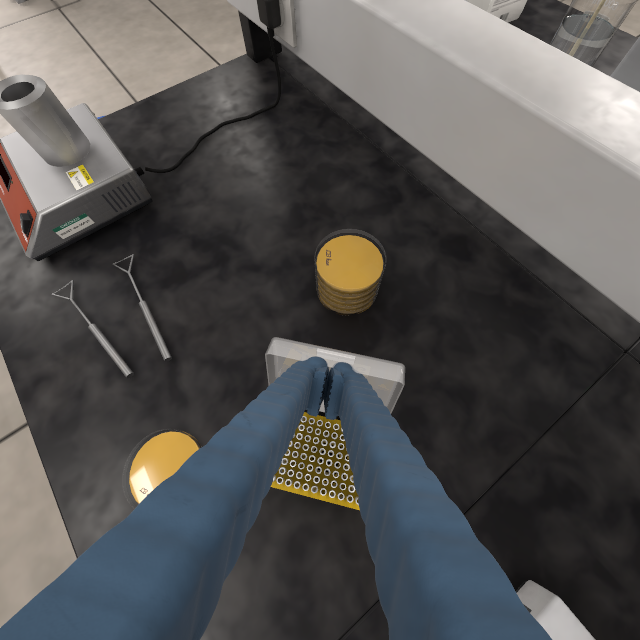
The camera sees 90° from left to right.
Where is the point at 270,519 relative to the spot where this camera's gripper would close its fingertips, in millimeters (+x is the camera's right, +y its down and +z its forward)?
(-61, 160, 58)

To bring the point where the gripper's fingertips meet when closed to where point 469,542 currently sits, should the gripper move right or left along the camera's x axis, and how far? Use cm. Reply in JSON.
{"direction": "right", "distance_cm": 3.4}

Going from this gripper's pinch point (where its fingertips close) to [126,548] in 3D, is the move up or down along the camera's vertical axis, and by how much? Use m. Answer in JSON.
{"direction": "up", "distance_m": 0.017}

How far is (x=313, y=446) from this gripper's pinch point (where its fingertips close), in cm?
8.1

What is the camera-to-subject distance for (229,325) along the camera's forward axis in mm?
449

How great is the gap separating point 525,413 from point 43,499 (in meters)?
1.519

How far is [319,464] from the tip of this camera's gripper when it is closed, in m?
0.099

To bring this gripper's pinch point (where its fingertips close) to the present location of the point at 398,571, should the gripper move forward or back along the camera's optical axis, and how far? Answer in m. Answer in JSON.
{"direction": "back", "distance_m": 0.209}

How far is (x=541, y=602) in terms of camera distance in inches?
11.08

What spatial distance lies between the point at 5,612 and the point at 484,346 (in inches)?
63.03

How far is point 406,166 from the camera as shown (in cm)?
56.3

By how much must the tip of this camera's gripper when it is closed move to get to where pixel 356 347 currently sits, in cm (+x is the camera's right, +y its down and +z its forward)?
(4.3, -2.4, 13.5)

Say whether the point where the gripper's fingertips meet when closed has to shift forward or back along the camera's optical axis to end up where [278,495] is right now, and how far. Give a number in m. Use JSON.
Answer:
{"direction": "forward", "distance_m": 0.067}

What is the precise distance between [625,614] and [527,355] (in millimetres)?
268

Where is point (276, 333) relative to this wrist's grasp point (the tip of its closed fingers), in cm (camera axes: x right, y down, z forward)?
(-6.6, -4.3, 14.6)

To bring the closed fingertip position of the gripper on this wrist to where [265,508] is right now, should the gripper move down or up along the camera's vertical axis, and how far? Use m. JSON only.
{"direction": "down", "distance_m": 0.150}

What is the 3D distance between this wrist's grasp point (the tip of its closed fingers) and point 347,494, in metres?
0.121

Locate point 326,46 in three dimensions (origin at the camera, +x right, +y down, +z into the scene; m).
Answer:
(0.010, -0.406, 0.475)

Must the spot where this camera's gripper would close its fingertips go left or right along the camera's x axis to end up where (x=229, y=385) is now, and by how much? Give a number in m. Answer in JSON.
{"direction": "left", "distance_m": 0.123}

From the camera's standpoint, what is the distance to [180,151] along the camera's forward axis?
1.938ft
